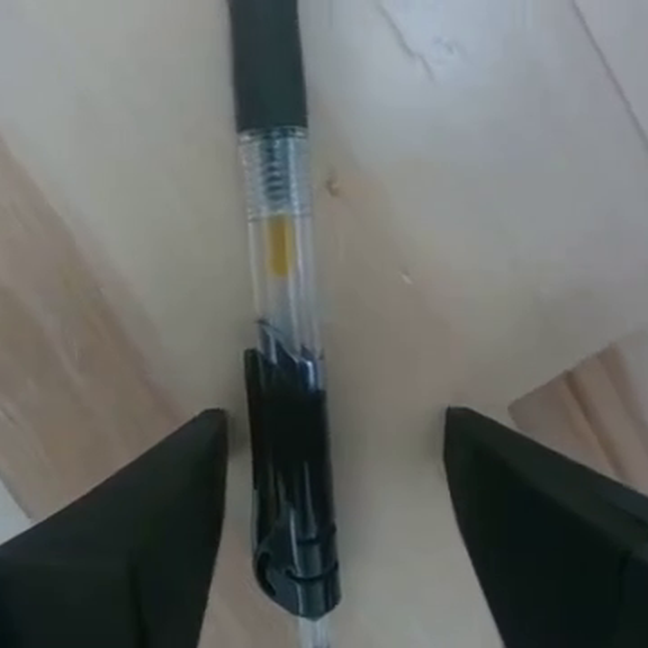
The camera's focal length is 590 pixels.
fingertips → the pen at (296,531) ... 20 mm
